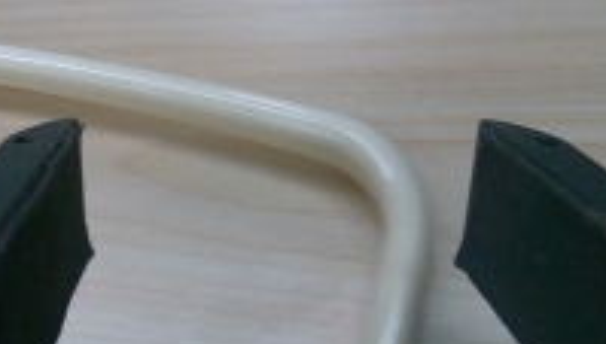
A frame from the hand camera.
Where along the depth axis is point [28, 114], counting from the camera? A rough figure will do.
18 cm

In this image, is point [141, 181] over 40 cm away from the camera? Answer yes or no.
no

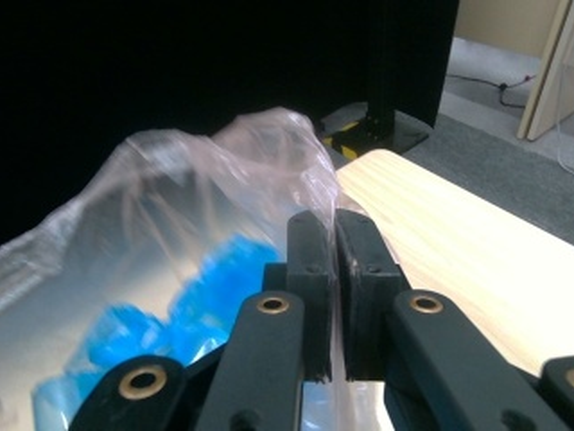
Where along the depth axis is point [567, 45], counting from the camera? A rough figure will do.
133 cm

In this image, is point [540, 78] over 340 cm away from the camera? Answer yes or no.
no

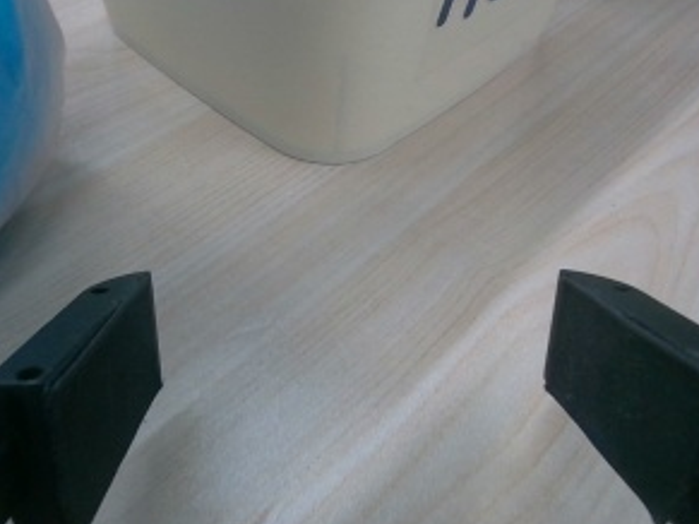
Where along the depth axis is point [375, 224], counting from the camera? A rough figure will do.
15 cm

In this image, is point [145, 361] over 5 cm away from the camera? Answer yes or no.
yes

